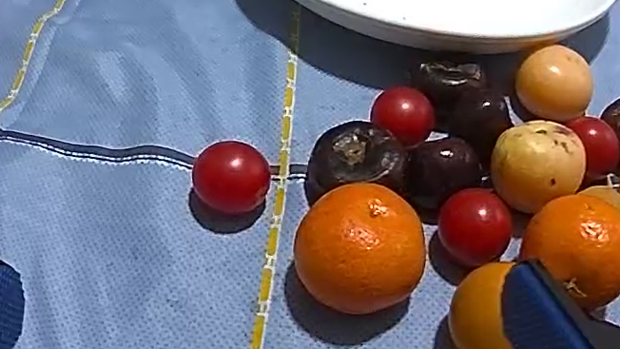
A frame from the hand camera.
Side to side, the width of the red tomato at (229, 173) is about 3 cm.
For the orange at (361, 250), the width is 4 cm.
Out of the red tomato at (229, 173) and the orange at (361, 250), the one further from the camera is the red tomato.
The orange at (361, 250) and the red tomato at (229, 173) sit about 7 cm from each other.
